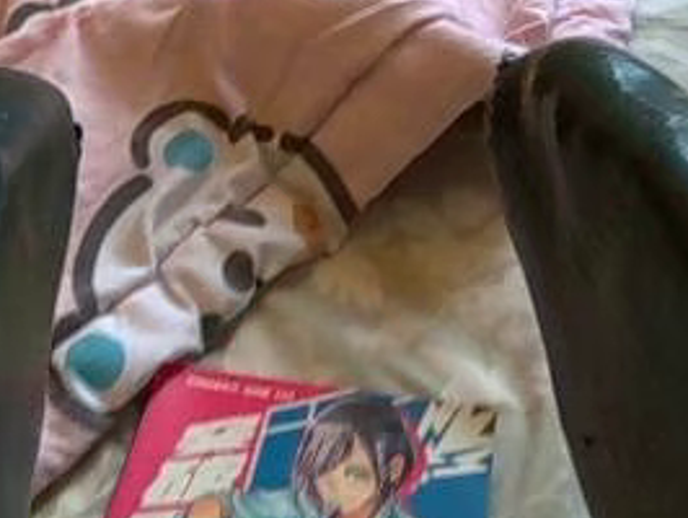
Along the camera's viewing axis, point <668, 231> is 6.8 cm out.
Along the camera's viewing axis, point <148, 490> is 41.5 cm out.
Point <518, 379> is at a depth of 47.8 cm.
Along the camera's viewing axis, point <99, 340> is 44.7 cm out.
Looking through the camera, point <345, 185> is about 51.9 cm away.
